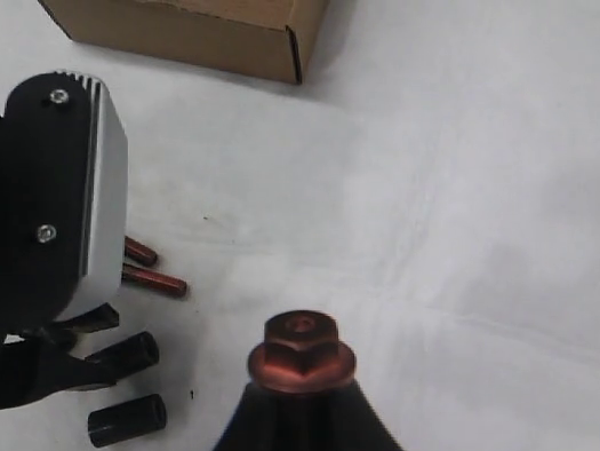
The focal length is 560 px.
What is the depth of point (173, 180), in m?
0.309
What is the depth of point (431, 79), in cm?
30.6
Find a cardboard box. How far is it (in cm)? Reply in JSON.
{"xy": [191, 28], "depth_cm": 28.9}
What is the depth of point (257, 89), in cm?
31.6
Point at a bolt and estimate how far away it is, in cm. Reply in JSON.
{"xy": [303, 349], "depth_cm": 9.6}
